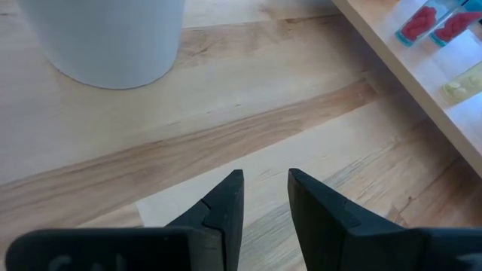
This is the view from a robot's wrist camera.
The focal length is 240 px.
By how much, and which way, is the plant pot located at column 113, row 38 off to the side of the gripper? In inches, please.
3.1 in left
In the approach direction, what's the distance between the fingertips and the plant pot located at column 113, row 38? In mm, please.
approximately 42 mm
